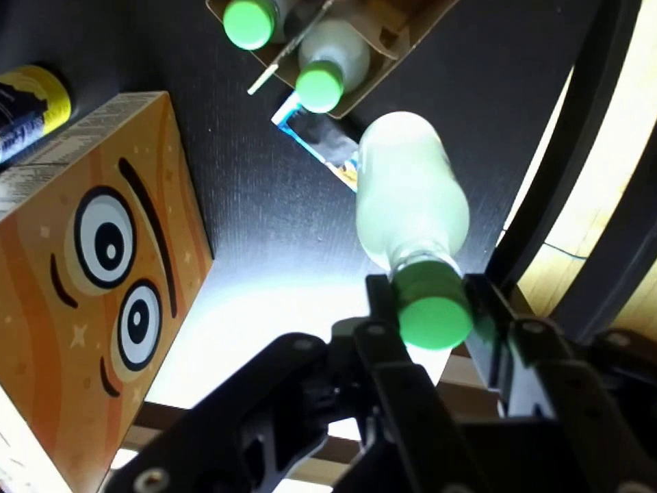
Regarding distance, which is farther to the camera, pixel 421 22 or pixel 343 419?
pixel 421 22

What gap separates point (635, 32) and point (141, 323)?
1132 millimetres

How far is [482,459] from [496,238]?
448 mm

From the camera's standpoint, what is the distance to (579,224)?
1.315 metres

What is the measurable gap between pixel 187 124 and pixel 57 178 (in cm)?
18.6

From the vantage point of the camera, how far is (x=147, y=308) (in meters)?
0.412

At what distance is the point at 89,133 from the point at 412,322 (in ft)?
1.056

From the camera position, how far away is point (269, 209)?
52.1 centimetres

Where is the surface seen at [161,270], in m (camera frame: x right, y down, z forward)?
(-0.144, 0.020, 0.435)

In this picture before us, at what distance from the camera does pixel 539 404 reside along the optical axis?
101 mm

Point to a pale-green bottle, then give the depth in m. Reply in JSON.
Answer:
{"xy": [412, 183], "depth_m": 0.192}

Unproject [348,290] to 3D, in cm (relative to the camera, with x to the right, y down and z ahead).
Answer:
(2.3, 5.0, 57.2)

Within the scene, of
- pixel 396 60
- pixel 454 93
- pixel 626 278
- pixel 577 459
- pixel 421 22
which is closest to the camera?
pixel 577 459

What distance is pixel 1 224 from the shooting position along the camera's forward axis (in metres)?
0.264

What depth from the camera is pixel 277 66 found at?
317mm

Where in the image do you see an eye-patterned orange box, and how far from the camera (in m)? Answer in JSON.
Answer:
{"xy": [61, 295], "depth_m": 0.308}

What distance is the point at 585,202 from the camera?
4.196ft

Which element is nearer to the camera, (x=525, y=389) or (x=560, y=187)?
(x=525, y=389)

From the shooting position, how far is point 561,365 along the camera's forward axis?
0.338 feet
